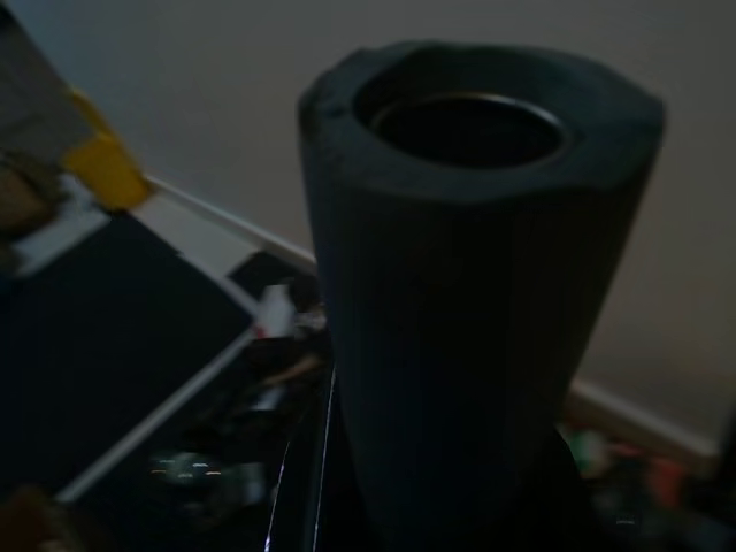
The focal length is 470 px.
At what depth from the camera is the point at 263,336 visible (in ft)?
2.339

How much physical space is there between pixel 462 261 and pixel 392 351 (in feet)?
0.043

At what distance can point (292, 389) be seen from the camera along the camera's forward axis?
2.034 feet

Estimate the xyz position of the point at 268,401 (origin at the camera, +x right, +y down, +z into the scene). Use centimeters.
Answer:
(-13.7, 17.4, 62.1)

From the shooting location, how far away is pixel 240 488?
1.745 ft

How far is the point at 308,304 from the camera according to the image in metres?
0.715

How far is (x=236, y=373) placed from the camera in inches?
27.27

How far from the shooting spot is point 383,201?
39mm

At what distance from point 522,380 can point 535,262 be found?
0.014 metres

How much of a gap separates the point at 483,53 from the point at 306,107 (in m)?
0.020

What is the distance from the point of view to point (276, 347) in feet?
2.230

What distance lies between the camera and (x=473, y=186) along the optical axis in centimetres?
3.8

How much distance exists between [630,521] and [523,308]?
0.461 m

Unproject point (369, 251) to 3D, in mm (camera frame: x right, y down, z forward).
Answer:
(0, -2, 42)

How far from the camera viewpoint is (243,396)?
646 mm

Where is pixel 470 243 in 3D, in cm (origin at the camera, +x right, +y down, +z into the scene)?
(0.8, -0.2, 3.9)
